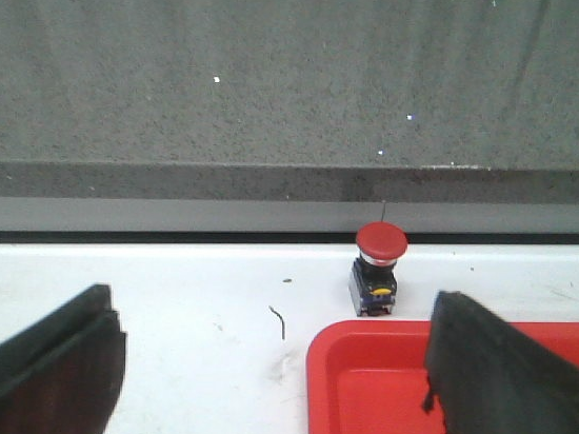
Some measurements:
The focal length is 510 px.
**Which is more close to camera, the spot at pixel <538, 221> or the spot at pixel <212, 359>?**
The spot at pixel <212, 359>.

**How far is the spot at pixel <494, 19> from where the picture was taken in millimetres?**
699 mm.

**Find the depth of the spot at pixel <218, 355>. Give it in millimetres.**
400 mm.

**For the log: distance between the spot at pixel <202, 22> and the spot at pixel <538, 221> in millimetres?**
469 mm.

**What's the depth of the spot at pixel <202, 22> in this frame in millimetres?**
672 mm.

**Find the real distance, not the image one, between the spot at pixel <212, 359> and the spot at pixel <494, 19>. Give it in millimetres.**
585 mm.

